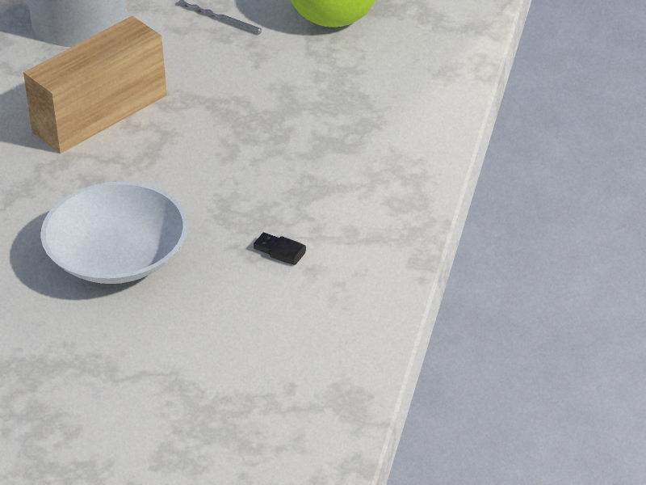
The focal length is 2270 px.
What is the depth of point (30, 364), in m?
1.303
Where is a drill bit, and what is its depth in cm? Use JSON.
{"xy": [223, 18], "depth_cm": 154.6}
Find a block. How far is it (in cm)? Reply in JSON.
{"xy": [95, 84], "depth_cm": 143.7}
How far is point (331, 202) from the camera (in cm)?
140.3
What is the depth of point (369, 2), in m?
1.518
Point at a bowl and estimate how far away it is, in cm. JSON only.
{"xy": [114, 231], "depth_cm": 138.2}
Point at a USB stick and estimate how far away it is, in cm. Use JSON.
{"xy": [280, 248], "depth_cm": 136.1}
